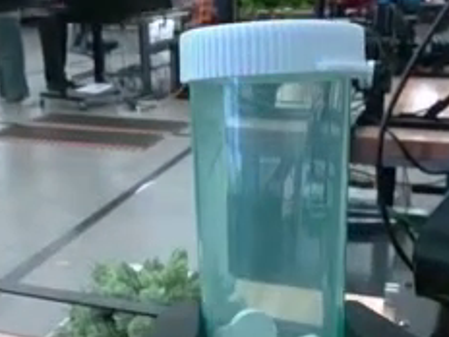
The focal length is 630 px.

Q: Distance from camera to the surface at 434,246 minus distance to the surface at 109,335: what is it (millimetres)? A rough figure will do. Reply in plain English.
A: The surface at 434,246 is farther by 78 mm.
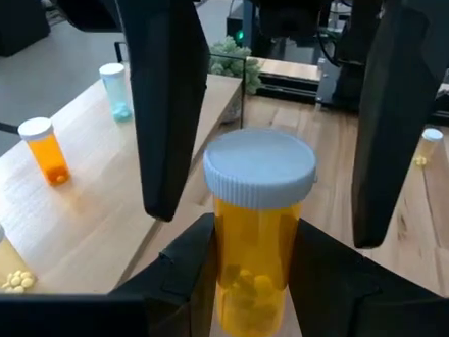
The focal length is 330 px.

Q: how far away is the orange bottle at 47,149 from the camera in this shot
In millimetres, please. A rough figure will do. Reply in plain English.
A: Estimated at 289 mm.
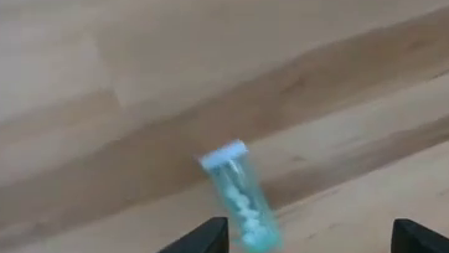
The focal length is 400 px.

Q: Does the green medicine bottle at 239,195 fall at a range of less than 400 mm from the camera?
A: Yep.
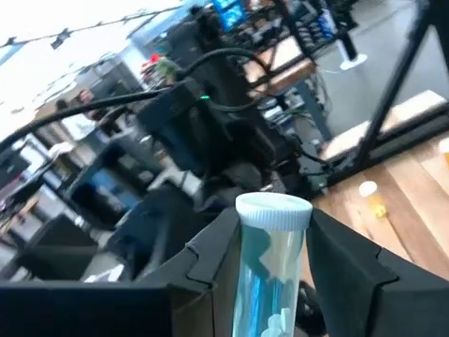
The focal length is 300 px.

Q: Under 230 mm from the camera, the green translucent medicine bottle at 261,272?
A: Yep.
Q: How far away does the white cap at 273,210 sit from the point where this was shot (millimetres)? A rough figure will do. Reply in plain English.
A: Estimated at 93 mm.
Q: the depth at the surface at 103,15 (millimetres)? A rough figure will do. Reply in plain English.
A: Close to 4903 mm.
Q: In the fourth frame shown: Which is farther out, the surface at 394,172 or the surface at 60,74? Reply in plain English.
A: The surface at 60,74 is further.
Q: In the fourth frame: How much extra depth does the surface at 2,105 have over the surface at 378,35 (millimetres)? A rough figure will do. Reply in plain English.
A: Roughly 1483 mm.
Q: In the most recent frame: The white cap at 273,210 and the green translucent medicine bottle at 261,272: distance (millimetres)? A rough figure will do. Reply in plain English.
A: 20 mm
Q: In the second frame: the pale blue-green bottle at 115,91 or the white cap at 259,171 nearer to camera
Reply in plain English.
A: The white cap is closest.
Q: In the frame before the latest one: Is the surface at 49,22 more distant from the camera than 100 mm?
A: Yep.
